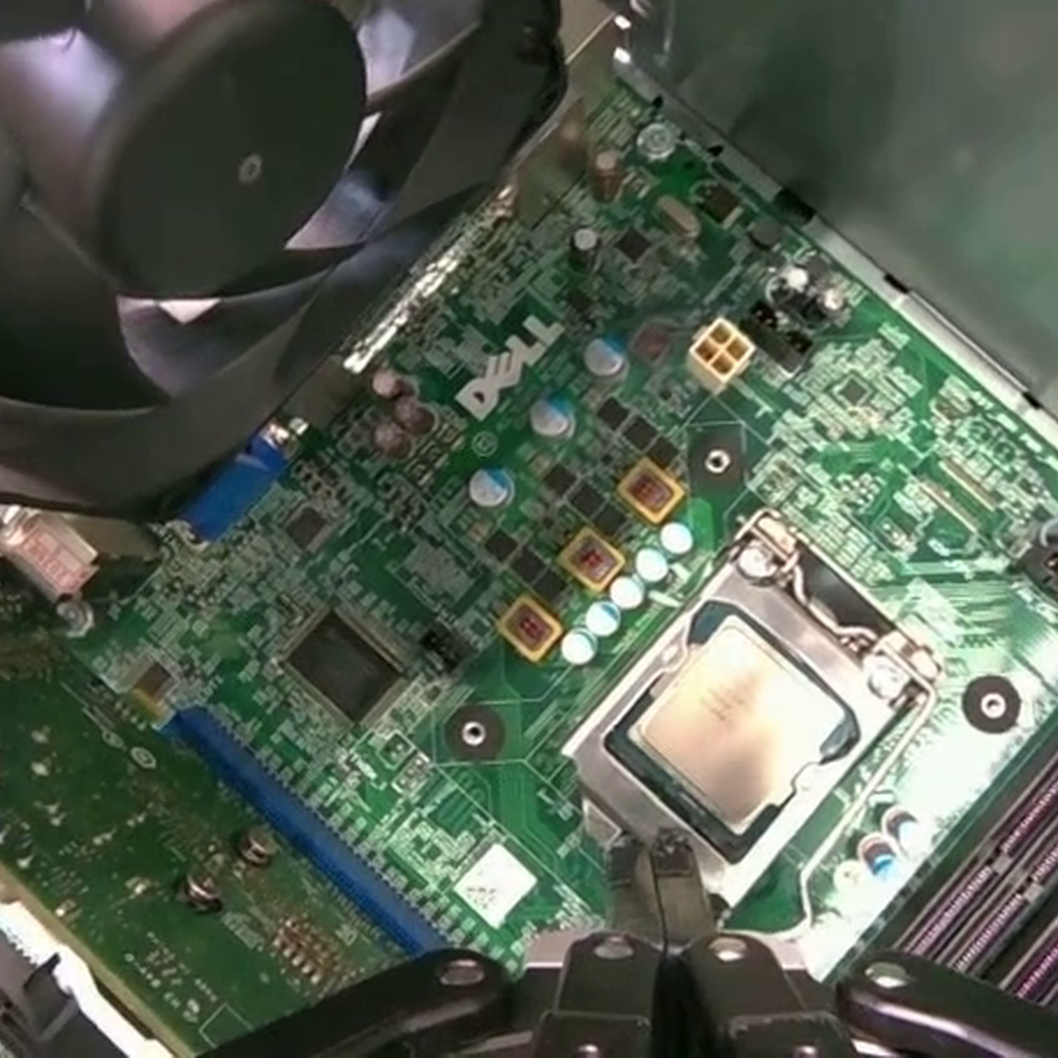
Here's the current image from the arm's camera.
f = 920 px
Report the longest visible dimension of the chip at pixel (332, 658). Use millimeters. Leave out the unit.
21
